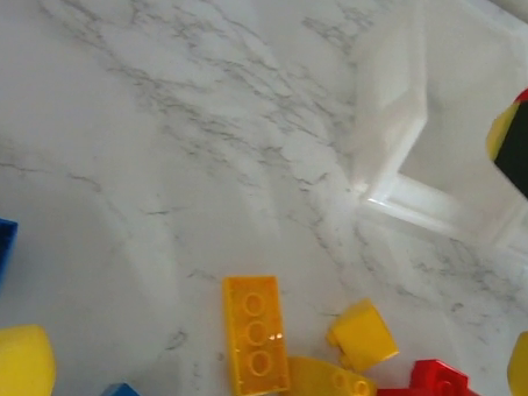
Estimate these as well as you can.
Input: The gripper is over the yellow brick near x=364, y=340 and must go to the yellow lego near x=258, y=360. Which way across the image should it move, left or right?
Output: Left.
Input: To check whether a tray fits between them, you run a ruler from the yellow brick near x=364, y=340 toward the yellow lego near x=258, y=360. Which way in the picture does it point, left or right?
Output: Left.
